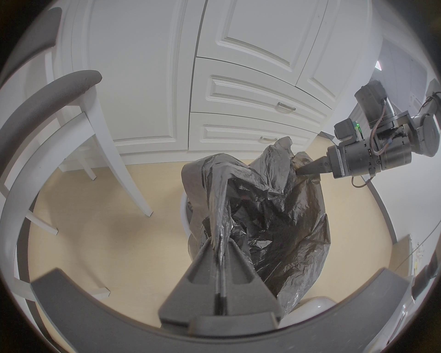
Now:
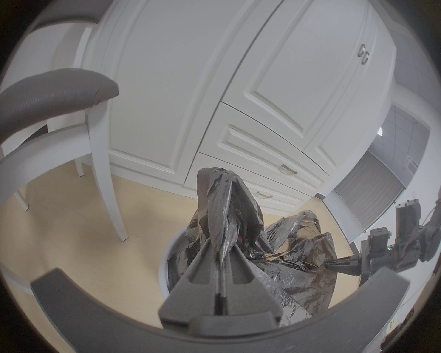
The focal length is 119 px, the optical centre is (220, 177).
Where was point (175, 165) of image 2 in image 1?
[174, 133]
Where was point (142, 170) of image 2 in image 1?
[146, 149]
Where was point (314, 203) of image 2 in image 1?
[322, 144]
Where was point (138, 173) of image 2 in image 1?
[143, 154]
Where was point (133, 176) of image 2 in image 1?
[140, 158]
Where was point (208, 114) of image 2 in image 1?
[188, 72]
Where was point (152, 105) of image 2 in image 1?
[133, 85]
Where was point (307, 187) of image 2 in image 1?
[310, 124]
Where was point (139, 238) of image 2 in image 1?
[163, 209]
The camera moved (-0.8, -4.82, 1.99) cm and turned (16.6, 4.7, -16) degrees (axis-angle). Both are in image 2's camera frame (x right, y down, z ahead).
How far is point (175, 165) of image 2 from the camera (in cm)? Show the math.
In image 1: (174, 133)
Lens distortion: small
Without the rotation = (174, 133) rotated by (-16.6, -4.7, 16) degrees = (175, 157)
Disparity in y = 157 − 165 = -8 px, too small to triangulate
Depth ≈ 44.5 cm
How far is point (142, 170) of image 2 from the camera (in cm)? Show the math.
In image 1: (146, 149)
Lens distortion: too large to triangulate
Depth ≈ 44.0 cm
